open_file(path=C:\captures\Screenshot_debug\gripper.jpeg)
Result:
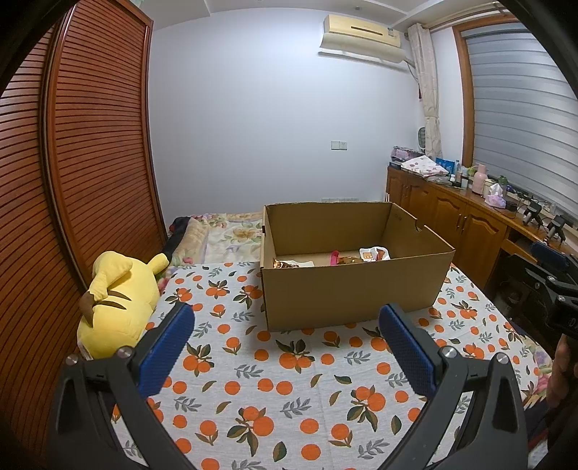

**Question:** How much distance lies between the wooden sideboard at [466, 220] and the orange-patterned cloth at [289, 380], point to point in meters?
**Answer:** roughly 1.59 metres

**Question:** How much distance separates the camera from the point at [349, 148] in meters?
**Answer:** roughly 2.06 metres

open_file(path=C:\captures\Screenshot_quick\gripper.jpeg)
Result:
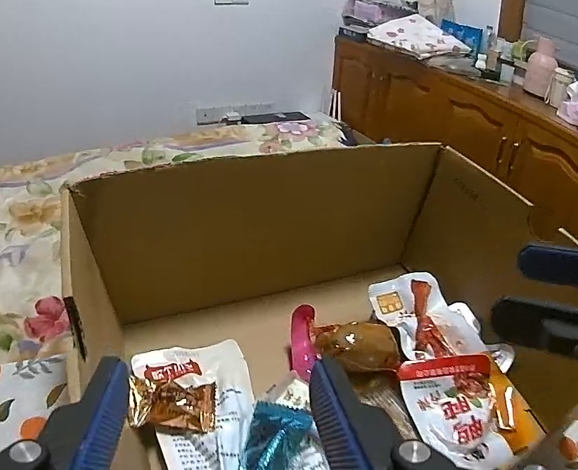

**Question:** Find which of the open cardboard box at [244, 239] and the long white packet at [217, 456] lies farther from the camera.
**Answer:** the open cardboard box

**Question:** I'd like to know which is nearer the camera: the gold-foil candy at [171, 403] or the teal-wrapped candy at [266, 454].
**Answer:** the teal-wrapped candy

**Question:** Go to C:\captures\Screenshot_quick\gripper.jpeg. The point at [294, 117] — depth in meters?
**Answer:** roughly 2.20 metres

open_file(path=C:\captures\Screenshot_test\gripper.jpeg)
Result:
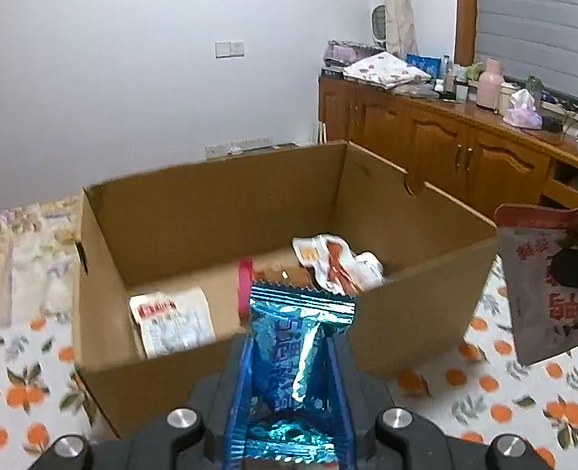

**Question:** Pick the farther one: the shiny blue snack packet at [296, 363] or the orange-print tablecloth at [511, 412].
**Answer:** the orange-print tablecloth

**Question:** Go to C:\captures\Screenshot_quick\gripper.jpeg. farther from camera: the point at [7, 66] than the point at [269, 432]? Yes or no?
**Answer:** yes

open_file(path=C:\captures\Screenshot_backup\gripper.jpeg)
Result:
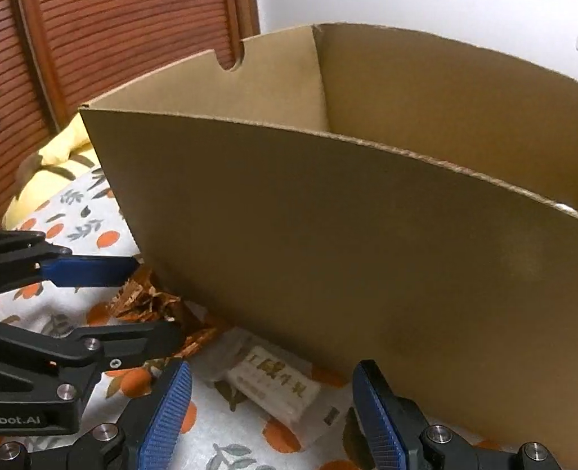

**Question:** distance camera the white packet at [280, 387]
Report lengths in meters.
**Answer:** roughly 0.14 metres

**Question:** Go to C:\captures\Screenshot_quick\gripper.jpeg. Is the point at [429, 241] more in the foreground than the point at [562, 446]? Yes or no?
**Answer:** no

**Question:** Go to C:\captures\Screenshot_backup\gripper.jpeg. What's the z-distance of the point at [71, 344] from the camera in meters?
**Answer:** roughly 0.11 metres

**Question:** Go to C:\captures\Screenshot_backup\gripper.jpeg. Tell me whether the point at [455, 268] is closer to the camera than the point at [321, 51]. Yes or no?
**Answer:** yes

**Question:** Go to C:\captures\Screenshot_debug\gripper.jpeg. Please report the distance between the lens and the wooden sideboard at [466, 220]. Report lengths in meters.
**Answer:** roughly 1.18 metres

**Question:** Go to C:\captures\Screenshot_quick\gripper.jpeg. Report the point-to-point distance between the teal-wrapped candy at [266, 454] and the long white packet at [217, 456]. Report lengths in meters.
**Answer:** roughly 0.03 metres

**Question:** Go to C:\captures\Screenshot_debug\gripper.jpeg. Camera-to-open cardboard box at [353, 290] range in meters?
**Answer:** roughly 0.29 metres

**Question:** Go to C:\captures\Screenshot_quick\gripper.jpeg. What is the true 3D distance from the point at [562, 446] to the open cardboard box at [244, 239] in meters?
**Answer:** roughly 0.30 metres

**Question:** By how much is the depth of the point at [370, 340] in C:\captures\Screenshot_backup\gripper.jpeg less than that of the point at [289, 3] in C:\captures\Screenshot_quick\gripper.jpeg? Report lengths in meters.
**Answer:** 1.81 metres

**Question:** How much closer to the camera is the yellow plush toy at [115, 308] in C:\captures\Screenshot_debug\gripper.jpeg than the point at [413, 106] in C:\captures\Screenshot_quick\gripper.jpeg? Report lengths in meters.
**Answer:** 1.39 metres

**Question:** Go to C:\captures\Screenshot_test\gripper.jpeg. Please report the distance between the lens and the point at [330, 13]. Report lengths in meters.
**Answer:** roughly 2.08 metres

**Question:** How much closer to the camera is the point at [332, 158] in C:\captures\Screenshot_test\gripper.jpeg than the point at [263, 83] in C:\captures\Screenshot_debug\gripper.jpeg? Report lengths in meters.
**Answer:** 1.24 metres

